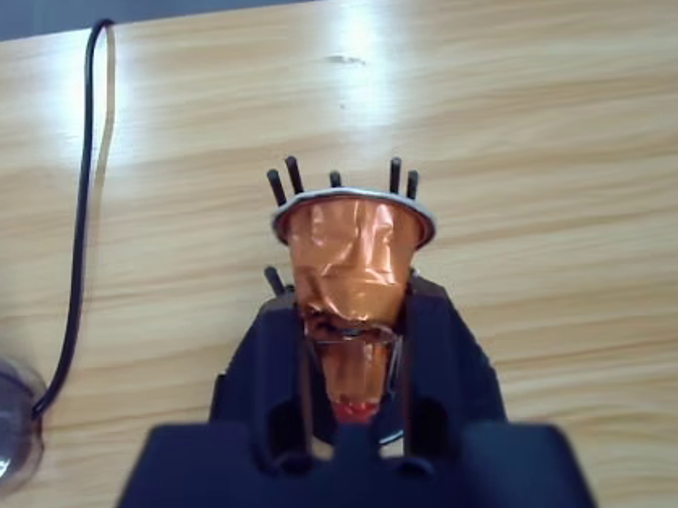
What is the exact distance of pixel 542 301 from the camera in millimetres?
344

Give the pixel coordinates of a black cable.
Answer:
(84, 183)

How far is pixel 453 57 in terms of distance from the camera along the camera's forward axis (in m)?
0.45

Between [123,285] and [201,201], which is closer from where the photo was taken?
[123,285]

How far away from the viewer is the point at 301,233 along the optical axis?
0.11 m

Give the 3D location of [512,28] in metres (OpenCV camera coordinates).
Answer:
(0.157, -0.203, 0.459)

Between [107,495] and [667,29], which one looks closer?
[107,495]

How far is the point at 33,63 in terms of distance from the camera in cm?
46.2

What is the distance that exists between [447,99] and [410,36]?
77 millimetres

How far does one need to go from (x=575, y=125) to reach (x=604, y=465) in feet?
0.89

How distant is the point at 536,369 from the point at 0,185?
44.2 cm

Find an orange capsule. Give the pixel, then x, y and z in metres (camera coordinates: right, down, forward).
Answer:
[353,248], at (0.003, -0.001, 0.107)

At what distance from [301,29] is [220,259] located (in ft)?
0.77

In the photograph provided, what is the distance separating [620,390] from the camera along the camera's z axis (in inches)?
12.36

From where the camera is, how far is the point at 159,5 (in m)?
1.62

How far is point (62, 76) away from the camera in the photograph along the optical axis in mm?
454

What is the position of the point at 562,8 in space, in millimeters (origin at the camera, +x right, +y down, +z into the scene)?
(207, -225, 467)

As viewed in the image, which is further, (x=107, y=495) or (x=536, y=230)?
(x=536, y=230)

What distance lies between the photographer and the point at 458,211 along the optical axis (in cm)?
37.9
